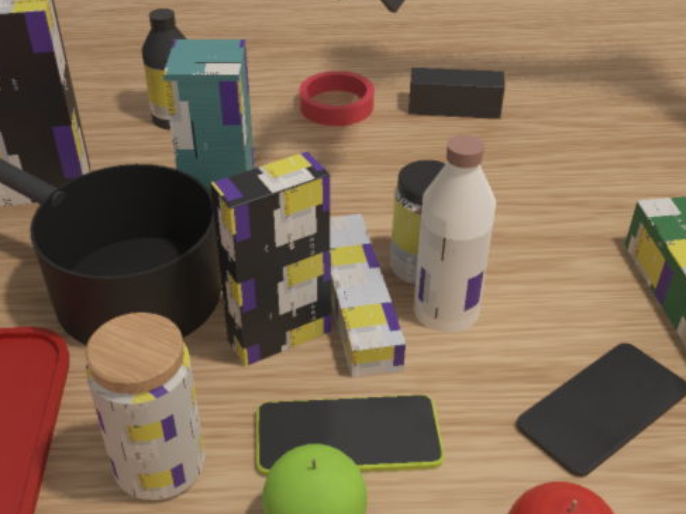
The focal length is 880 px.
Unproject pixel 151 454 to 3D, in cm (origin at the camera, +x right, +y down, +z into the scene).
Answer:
(-14.1, 14.5, 64.2)

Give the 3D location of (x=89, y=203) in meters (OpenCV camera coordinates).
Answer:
(-0.254, -0.054, 0.873)

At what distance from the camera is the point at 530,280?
885 mm

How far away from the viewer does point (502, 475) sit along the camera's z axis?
71.0cm

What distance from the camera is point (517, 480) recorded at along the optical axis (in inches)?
27.81

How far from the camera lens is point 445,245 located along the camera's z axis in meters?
0.763

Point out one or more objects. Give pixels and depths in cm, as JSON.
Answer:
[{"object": "phone", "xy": [354, 431], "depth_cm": 73.0}, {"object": "bottle", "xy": [454, 240], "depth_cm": 75.7}]

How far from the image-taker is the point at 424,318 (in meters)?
0.832

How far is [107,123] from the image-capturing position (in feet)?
3.611

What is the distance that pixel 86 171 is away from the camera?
3.256 ft

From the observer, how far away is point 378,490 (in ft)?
2.286
